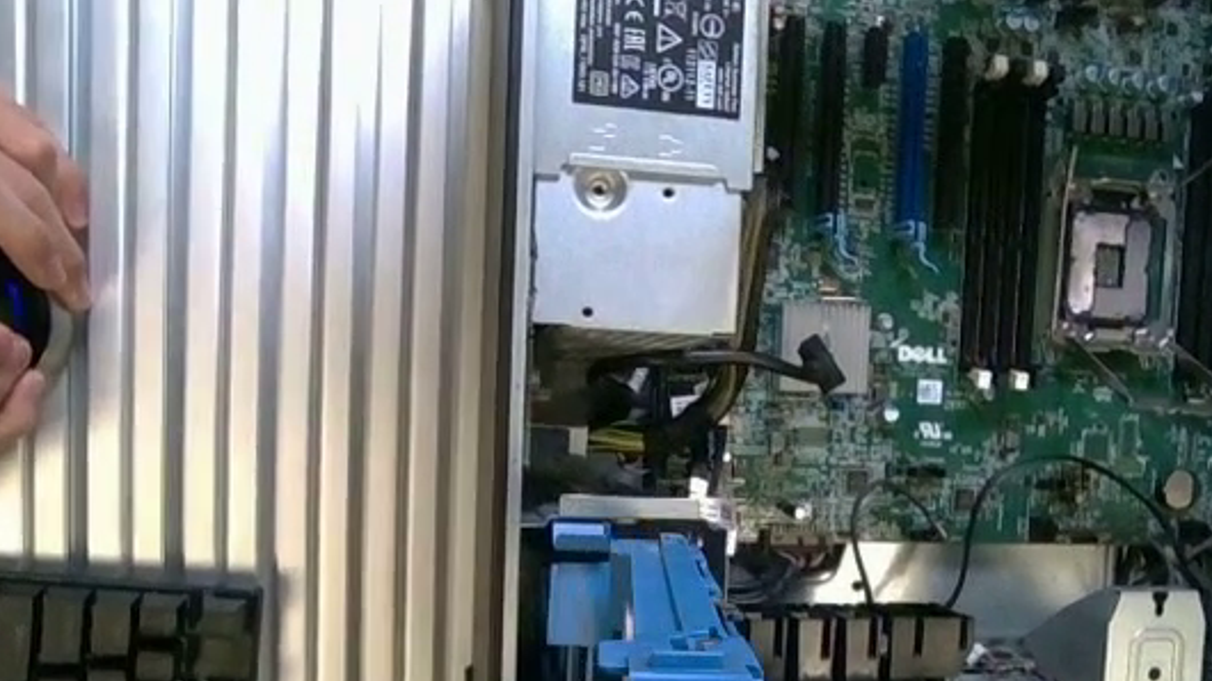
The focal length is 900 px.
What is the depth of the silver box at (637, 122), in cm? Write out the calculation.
Actual span ≈ 6.9 cm
Opposite edges: (529, 122), (755, 124)
Span in the image = √((755 − 529)² + (124 − 122)²) = 226 px
Depth = focal length × actual span ÷ span in the image = 900 × 6.9 ÷ 226 = 27.5 cm
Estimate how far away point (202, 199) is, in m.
0.407
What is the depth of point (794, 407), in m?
0.439
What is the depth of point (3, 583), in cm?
38.3
